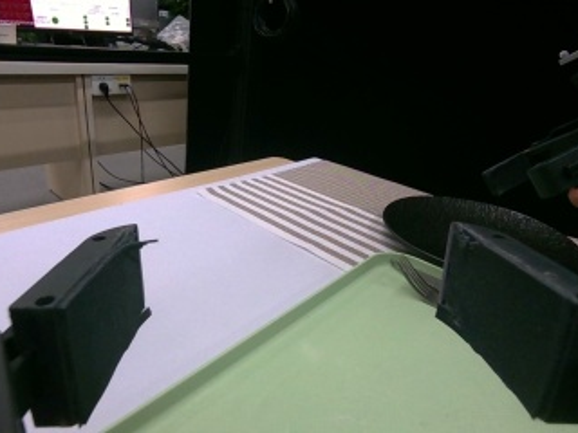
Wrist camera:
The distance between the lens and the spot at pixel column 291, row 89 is 104.8 cm.
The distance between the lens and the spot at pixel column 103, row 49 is 117.0 cm.
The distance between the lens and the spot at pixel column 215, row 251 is 40.1 cm.
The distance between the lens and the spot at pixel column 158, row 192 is 52.7 cm.
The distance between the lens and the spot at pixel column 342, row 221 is 50.8 cm.
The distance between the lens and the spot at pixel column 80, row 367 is 6.7 cm.
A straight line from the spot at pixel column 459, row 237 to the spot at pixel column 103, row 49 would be 134.5 cm long.
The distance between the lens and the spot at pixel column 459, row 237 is 9.6 cm.
